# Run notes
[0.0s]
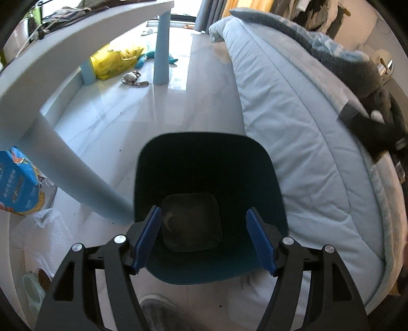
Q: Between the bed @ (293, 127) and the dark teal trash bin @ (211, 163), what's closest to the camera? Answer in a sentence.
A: When the bed @ (293, 127) and the dark teal trash bin @ (211, 163) are compared by distance to the camera, the closer is the bed.
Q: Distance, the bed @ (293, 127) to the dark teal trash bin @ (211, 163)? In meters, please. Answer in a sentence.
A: The real-world distance between the bed @ (293, 127) and the dark teal trash bin @ (211, 163) is approximately 0.183 m.
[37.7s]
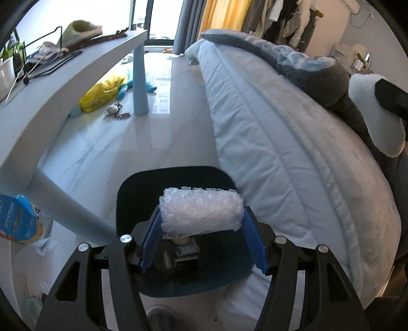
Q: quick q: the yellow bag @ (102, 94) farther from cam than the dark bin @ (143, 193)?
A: Yes.
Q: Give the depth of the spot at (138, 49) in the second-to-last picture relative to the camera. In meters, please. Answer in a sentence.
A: Measured from the camera, the spot at (138, 49) in the second-to-last picture is 0.718 m away.
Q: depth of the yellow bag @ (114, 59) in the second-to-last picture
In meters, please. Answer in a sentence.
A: The distance from the camera to the yellow bag @ (114, 59) in the second-to-last picture is 0.606 m.
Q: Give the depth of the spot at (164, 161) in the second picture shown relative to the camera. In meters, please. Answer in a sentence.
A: From the lens, the spot at (164, 161) in the second picture shown is about 0.626 m away.
